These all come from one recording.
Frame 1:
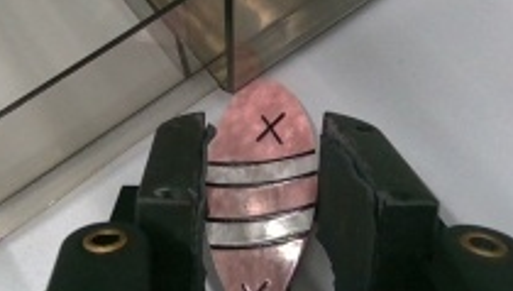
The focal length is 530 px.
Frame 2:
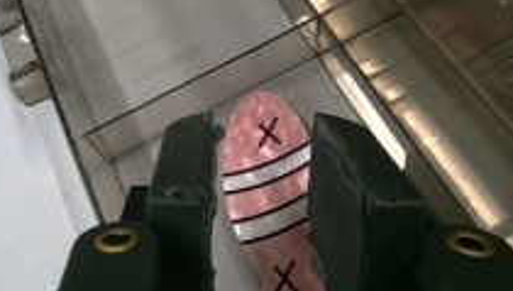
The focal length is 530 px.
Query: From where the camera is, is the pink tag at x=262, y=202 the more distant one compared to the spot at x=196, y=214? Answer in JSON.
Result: {"estimate": true}
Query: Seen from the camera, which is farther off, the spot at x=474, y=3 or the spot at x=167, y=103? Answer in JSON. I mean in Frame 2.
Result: {"estimate": "spot at x=167, y=103"}
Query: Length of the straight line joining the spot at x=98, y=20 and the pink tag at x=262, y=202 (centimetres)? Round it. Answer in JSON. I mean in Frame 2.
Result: {"estimate_cm": 9}
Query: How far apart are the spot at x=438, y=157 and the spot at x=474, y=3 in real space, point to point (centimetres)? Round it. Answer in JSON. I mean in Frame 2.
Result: {"estimate_cm": 5}
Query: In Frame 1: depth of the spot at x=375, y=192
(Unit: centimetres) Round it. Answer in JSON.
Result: {"estimate_cm": 7}
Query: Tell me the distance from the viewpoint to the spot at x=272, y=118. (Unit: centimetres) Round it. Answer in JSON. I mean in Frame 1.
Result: {"estimate_cm": 10}
